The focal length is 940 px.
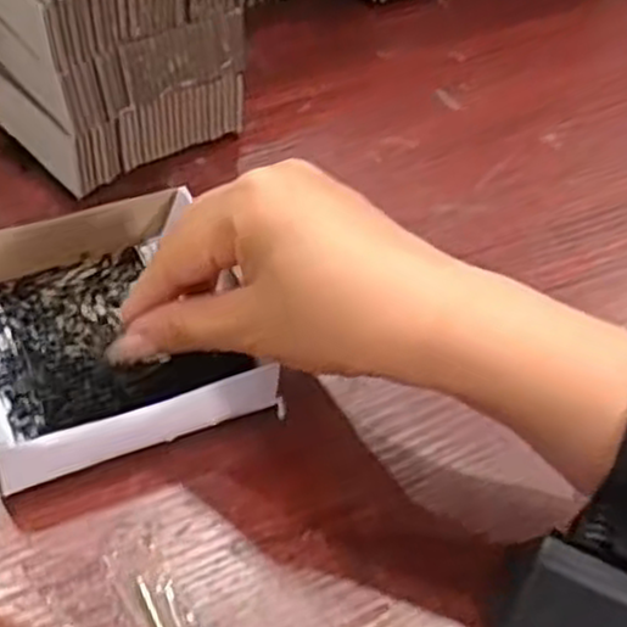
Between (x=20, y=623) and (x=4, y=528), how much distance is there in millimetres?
32

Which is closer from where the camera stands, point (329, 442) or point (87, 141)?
point (329, 442)

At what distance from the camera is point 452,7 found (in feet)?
1.80

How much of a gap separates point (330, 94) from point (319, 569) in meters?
0.26

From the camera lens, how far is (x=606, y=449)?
0.860 ft

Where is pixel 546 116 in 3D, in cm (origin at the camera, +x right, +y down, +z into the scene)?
(11.8, -10.1, 48.8)

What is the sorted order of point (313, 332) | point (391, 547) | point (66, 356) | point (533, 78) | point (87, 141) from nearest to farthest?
point (313, 332)
point (391, 547)
point (66, 356)
point (87, 141)
point (533, 78)

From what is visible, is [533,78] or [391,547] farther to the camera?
[533,78]

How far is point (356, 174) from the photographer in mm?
437

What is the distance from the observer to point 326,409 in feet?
1.13

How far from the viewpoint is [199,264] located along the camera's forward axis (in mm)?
289

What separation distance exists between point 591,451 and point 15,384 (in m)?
0.19

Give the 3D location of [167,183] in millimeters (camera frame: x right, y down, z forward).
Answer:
(-67, -60, 426)

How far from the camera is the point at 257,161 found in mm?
438

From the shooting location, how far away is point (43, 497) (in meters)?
0.31

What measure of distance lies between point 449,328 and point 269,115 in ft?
0.76

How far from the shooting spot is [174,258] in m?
0.30

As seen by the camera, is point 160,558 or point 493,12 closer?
point 160,558

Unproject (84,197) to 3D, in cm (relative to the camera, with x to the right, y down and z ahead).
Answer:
(-10.2, -5.1, 40.8)

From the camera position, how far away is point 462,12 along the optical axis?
21.48 inches

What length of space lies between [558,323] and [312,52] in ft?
0.93

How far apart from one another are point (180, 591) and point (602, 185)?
27.5cm

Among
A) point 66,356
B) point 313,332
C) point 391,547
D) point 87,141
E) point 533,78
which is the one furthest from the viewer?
point 533,78
